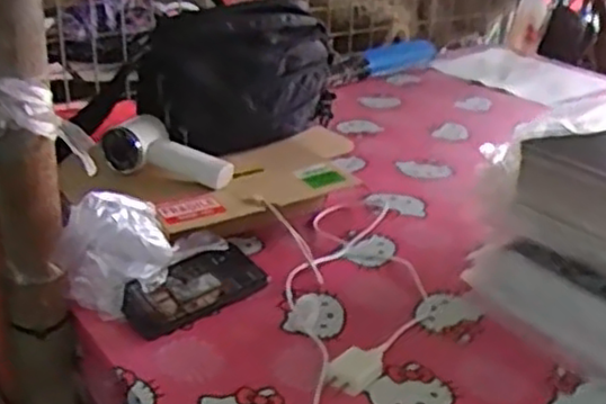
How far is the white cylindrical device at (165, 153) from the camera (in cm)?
96.0
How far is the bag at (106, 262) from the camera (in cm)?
81.5
